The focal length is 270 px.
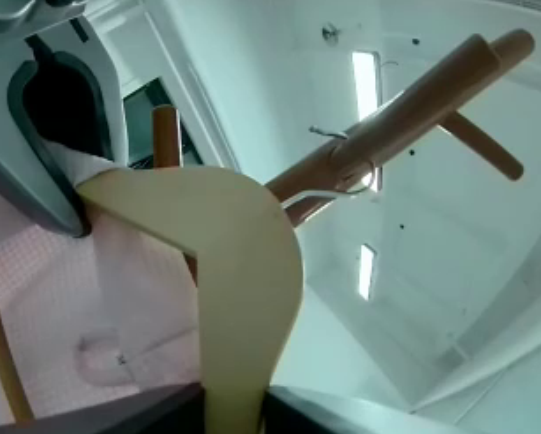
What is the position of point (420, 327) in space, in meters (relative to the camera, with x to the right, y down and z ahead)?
(1.719, 1.179, 2.676)

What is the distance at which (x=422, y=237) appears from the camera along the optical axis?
2228mm

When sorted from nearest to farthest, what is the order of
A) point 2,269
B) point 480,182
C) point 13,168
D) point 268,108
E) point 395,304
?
1. point 13,168
2. point 2,269
3. point 480,182
4. point 268,108
5. point 395,304

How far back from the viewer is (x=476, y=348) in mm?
2079

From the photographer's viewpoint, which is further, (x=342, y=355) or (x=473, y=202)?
(x=342, y=355)

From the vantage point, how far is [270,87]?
7.182ft

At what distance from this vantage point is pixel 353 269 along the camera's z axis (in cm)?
326.9

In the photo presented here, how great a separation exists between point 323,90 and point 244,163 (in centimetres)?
91.3

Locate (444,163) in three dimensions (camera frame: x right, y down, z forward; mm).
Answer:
(1194, -392, 1707)

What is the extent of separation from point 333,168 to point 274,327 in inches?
3.52

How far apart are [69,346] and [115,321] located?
0.104ft

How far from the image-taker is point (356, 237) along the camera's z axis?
9.805ft

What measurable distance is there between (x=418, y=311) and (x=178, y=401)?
3.18m

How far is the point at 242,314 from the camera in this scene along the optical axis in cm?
9.7

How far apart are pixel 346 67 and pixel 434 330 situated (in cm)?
264.6

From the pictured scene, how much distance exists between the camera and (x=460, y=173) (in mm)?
1639

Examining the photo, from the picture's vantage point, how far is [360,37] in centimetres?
161.5

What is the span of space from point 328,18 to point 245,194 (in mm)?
2133

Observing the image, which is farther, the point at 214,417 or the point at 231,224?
the point at 231,224

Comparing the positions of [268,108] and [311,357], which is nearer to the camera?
[268,108]

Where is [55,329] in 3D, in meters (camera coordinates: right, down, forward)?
(-0.111, 0.055, 0.103)

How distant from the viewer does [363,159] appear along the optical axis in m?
0.14

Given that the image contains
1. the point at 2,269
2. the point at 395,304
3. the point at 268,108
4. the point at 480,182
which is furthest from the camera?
the point at 395,304
